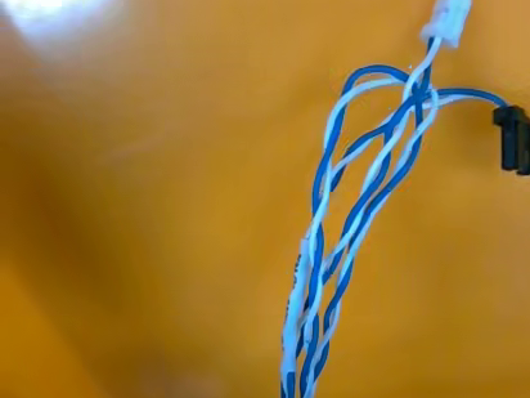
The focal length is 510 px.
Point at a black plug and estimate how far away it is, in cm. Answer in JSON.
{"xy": [521, 138], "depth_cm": 9.4}
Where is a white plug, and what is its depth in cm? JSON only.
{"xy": [448, 16], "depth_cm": 8.7}
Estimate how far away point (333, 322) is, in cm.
11.9
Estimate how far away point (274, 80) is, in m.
0.10
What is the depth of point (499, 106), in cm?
9.6
